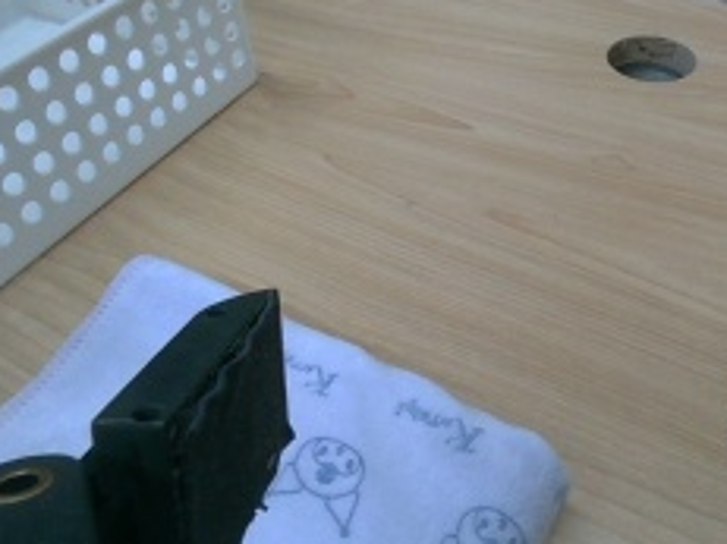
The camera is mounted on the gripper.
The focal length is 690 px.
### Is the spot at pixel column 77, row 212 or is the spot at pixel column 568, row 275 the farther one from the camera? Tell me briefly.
The spot at pixel column 77, row 212 is further.

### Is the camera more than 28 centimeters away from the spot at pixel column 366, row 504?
No

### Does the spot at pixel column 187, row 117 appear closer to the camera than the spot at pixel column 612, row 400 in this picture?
No

